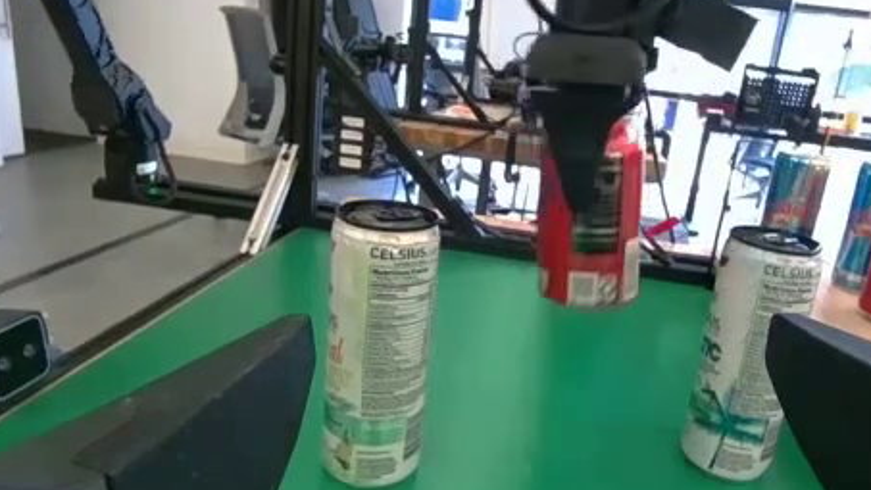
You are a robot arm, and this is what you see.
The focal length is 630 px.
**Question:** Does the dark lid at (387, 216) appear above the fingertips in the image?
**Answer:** Yes.

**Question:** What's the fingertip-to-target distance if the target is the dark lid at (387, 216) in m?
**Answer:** 0.236 m.

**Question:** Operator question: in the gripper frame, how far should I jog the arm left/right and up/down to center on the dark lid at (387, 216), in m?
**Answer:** Left: 0.069 m and down: 0.047 m.

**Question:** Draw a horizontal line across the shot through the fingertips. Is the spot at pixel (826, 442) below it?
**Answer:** Yes.

